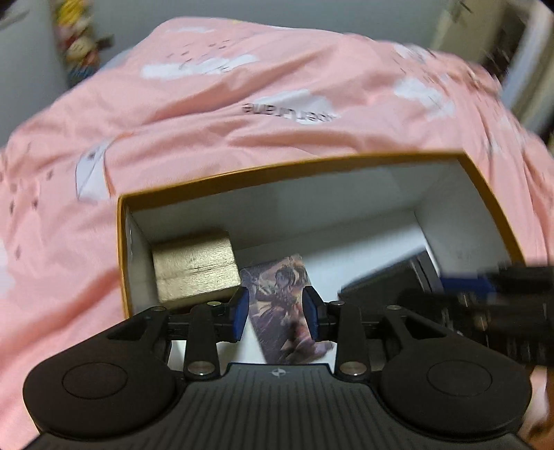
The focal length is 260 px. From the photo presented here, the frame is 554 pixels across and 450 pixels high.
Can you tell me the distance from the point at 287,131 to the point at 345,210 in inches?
5.53

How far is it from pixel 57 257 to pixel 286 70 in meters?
0.425

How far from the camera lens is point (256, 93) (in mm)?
369

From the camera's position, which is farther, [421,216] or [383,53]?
[383,53]

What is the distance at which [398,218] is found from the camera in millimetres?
294

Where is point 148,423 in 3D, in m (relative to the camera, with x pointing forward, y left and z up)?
(0.038, 0.028, -0.041)

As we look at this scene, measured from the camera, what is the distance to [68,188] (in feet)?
0.699

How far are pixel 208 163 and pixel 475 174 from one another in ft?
0.928

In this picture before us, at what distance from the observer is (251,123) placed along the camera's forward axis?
1.045 ft

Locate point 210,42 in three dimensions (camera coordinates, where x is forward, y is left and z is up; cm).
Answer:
(53.8, 18.1, 50.7)

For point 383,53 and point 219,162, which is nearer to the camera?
point 219,162

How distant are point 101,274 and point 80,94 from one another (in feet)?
1.090

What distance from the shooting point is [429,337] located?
0.227ft

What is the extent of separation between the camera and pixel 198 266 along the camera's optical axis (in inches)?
6.89

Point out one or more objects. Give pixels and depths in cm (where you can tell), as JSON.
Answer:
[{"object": "case", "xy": [384, 280]}, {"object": "gold box", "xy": [195, 266], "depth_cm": 17.4}, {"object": "illustrated card pack", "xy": [277, 277], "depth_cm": 21.8}]

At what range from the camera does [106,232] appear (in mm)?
190

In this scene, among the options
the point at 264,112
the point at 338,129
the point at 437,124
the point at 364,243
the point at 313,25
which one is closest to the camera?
the point at 364,243

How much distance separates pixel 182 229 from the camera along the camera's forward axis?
0.175 metres
